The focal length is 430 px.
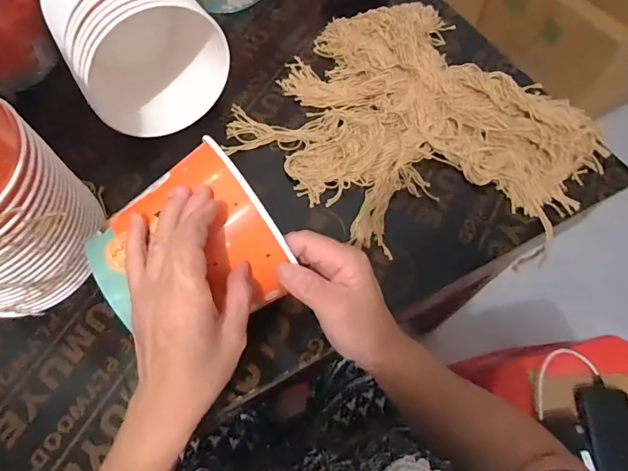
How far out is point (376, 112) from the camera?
0.53 metres

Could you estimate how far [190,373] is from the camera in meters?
0.27

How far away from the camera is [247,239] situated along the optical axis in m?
0.33

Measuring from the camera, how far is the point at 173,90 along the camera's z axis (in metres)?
0.52

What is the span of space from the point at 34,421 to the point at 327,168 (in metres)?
0.39

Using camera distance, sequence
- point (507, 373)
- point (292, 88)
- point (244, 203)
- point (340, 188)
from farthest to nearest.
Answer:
point (507, 373) → point (292, 88) → point (340, 188) → point (244, 203)

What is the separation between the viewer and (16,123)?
341mm

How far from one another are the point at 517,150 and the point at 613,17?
1.01 metres

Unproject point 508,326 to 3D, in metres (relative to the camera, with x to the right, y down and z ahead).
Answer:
(0.515, 0.239, 1.192)

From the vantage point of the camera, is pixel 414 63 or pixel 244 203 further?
pixel 414 63

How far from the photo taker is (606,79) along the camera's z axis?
53.40 inches

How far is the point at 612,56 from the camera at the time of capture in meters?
1.29

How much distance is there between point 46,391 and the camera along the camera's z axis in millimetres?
407

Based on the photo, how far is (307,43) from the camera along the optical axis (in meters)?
0.61

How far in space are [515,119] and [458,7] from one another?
1139mm

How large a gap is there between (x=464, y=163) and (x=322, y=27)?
11.58 inches

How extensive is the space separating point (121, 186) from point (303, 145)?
0.33 meters

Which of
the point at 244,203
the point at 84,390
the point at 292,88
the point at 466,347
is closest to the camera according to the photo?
the point at 244,203

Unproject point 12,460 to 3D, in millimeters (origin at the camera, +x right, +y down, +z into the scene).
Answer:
(-277, 205, 380)

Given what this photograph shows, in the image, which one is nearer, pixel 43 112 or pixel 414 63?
pixel 414 63

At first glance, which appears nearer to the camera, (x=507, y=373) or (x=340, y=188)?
(x=340, y=188)

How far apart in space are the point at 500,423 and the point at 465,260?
0.16 m

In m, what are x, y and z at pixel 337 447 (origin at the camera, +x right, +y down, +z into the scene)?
(0.029, 0.286, 0.592)
